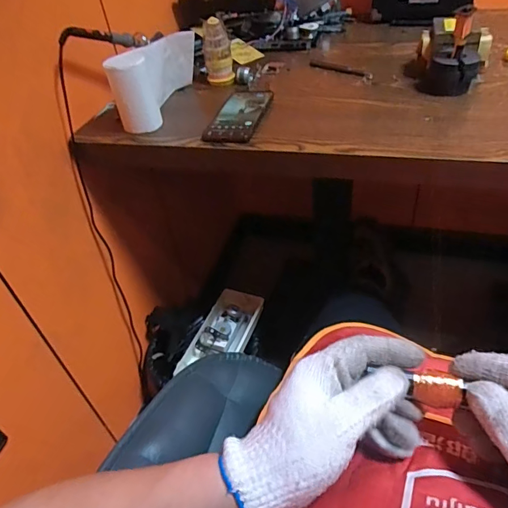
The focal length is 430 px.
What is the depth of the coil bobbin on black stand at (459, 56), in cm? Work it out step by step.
Edges: (458, 8), (458, 96)
Real size across the view: about 13.6 cm
Apparent size = 96 - 8 = 88 px
Distance = focal length * real size / apparent size = 430 * 13.6 / 88 = 66.5 cm
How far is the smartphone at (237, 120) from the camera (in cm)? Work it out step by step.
Edges: (201, 139), (272, 92)
Real size across the view: about 13.2 cm
Apparent size = sqrt((272 - 201)^2 + (139 - 92)^2) = 85 px
Distance = focal length * real size / apparent size = 430 * 13.2 / 85 = 66.8 cm
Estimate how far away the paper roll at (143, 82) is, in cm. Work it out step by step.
Edges: (102, 67), (194, 36)
Real size across the view: about 15.5 cm
Apparent size = sqrt((194 - 102)^2 + (67 - 36)^2) = 97 px
Distance = focal length * real size / apparent size = 430 * 15.5 / 97 = 68.7 cm
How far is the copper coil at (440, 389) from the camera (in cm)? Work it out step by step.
Edges: (409, 388), (465, 392)
Real size across the view: about 4.0 cm
Apparent size = sqrt((465 - 409)^2 + (392 - 388)^2) = 56 px
Distance = focal length * real size / apparent size = 430 * 4.0 / 56 = 30.7 cm
